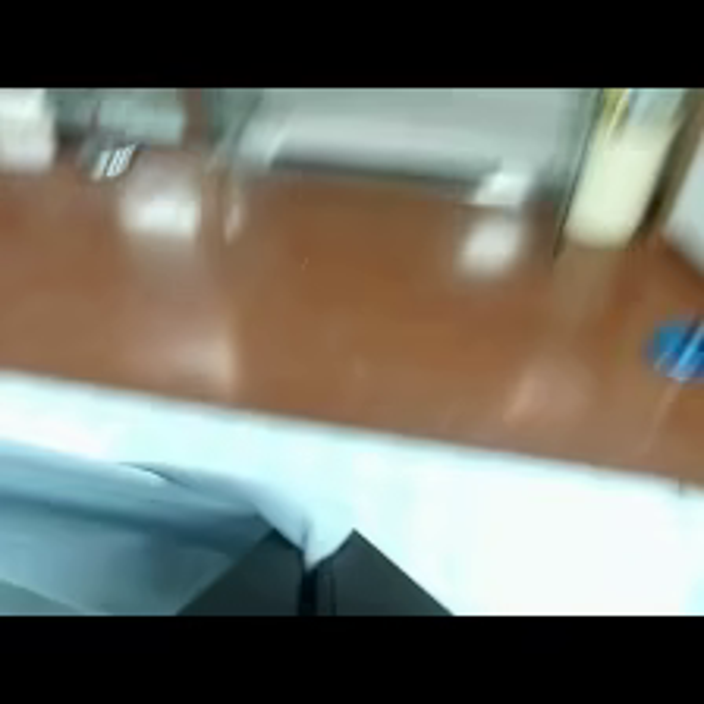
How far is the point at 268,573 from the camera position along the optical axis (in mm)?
149

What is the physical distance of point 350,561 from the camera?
0.16 meters

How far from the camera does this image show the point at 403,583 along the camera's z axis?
0.14 m

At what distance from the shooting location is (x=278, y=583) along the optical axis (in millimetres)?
145
